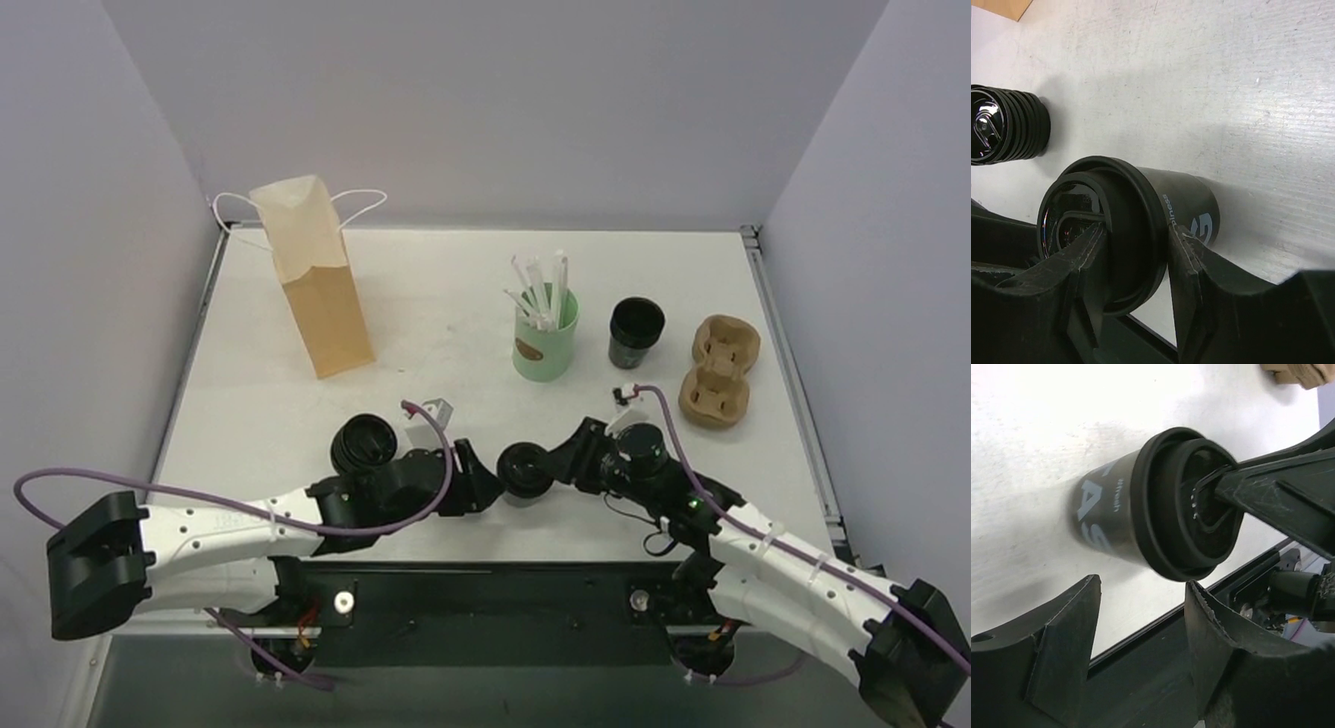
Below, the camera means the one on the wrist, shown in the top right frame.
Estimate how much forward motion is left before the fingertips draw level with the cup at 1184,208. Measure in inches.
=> ~0.6 in
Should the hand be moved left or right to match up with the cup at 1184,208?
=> right
